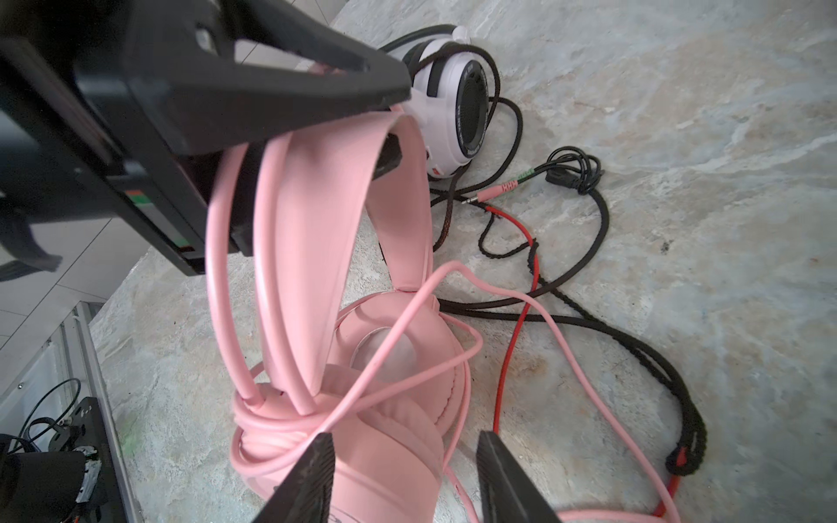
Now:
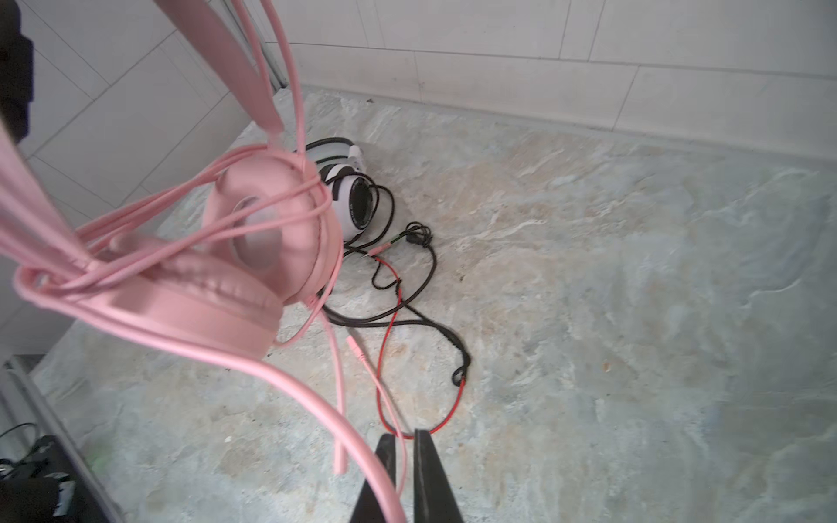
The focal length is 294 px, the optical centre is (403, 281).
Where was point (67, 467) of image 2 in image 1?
[101, 440]
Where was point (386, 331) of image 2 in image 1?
[511, 331]
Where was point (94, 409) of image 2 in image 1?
[133, 376]
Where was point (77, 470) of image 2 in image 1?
[110, 446]
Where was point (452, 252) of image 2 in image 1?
[640, 198]
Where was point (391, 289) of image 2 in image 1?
[517, 258]
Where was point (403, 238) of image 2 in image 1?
[541, 176]
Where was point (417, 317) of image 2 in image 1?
[572, 311]
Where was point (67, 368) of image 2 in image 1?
[117, 323]
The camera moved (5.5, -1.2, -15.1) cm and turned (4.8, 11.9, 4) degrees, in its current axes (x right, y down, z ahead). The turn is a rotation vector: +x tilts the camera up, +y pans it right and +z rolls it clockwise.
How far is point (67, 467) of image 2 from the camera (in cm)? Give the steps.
Match in image 1: (101, 440)
Lens distortion: small, but non-square pixels can throw off triangulation
Depth by eye ≈ 39.9 cm
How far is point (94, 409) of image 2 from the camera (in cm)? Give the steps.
Match in image 1: (133, 376)
Lens distortion: small, but non-square pixels can throw off triangulation
Depth by eye ≈ 43.5 cm
